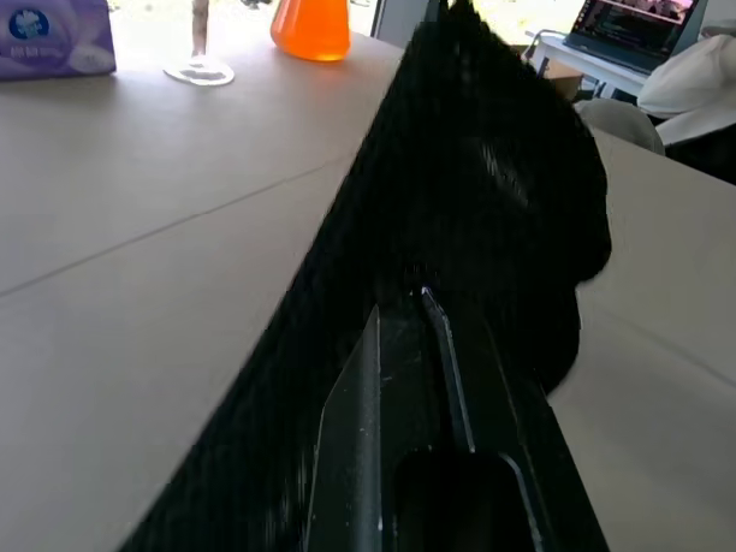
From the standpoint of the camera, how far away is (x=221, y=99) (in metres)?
0.42

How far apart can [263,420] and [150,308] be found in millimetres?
169

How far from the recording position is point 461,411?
59 mm

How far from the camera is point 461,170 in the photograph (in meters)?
0.10

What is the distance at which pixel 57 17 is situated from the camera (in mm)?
352

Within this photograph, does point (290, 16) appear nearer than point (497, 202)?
No

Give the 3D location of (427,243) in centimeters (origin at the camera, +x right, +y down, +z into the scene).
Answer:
(1.3, -0.7, 10.3)

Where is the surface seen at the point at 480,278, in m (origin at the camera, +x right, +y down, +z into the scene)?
(0.026, 0.001, 0.111)

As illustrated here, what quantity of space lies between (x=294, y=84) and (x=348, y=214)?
0.44 m

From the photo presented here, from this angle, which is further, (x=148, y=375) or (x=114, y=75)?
(x=114, y=75)

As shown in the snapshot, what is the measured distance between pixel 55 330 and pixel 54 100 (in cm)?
24.3

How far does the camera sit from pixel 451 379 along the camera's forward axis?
0.209 ft

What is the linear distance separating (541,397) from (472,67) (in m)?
0.07

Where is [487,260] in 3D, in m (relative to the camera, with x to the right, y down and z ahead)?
(0.028, -0.004, 0.111)

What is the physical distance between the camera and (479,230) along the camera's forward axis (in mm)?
109

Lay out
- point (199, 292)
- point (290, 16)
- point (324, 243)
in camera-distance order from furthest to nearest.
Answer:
point (290, 16) > point (199, 292) > point (324, 243)

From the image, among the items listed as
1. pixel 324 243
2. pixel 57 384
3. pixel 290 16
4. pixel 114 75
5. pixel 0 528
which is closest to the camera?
pixel 324 243

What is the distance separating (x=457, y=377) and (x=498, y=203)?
5.8cm

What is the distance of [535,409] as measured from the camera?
0.207 ft

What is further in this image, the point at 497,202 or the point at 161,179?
the point at 161,179

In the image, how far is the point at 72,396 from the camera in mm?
177

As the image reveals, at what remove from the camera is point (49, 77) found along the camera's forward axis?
1.231ft
